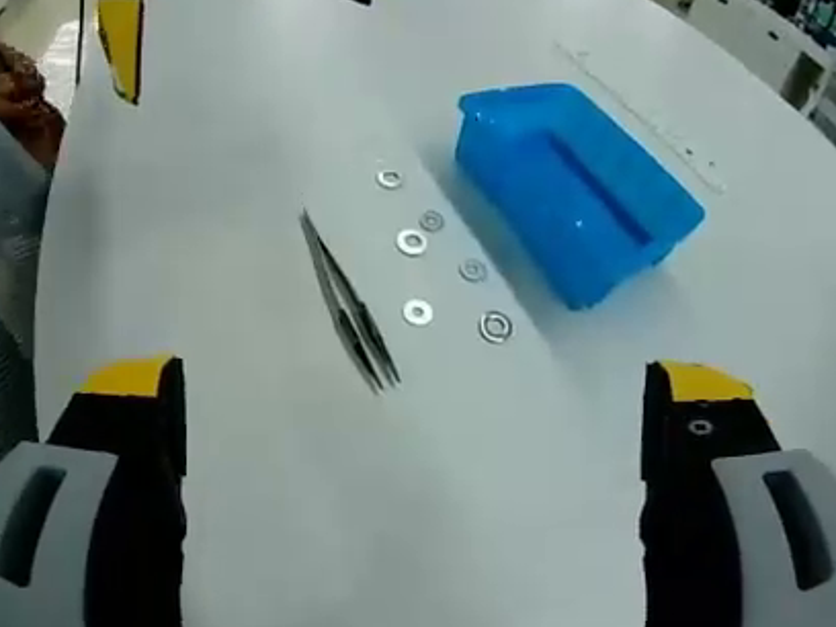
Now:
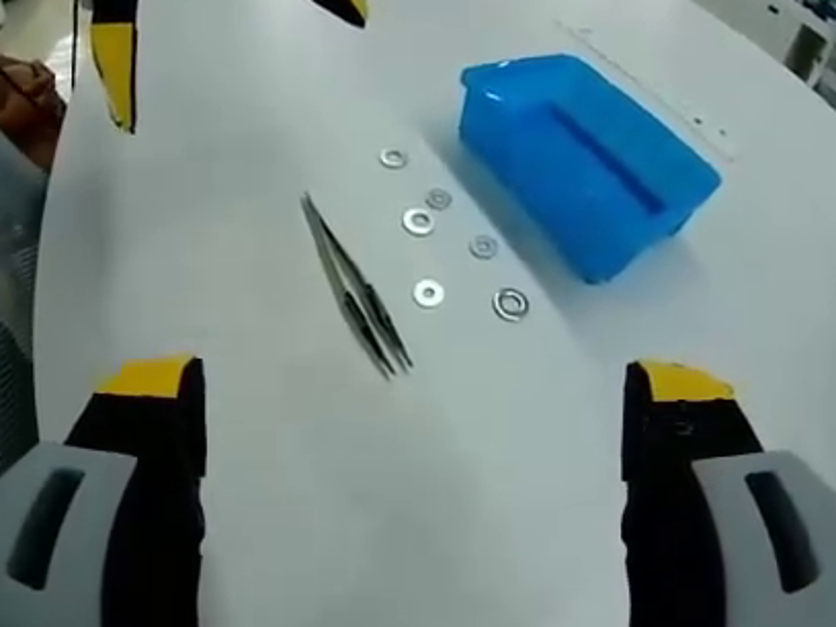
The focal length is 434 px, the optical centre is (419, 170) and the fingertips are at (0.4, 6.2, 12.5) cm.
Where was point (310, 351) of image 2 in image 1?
[303, 363]
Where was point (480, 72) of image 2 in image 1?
[478, 98]
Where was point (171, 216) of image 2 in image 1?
[169, 221]
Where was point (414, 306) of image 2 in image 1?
[404, 324]
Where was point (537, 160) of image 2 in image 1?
[530, 187]
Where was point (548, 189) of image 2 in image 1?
[537, 217]
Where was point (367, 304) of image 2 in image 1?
[359, 322]
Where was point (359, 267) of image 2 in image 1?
[353, 285]
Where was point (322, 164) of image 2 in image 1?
[320, 181]
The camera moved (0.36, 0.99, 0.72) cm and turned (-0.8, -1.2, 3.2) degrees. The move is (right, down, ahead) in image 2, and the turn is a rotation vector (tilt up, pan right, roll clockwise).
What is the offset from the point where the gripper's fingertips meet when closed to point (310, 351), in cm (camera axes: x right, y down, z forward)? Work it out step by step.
In image 1: (303, 363)
Lens distortion: too large to triangulate
Depth by eye ≈ 19.0 cm
Right of the camera ≈ -5.2 cm
Down from the camera ≈ 8.6 cm
From the fingertips = (right, down, depth) - fingertips = (-5.2, 8.6, 19.0) - (0.4, 6.2, 12.5) = (-5.6, 2.4, 6.5) cm
Between the fingers? no
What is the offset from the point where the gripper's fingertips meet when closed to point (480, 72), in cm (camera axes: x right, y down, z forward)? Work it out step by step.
In image 1: (478, 98)
Lens distortion: too large to triangulate
Depth by eye ≈ 29.8 cm
Right of the camera ≈ 4.3 cm
Down from the camera ≈ -6.9 cm
From the fingertips = (right, down, depth) - fingertips = (4.3, -6.9, 29.8) - (0.4, 6.2, 12.5) = (3.9, -13.1, 17.3) cm
Between the fingers? no
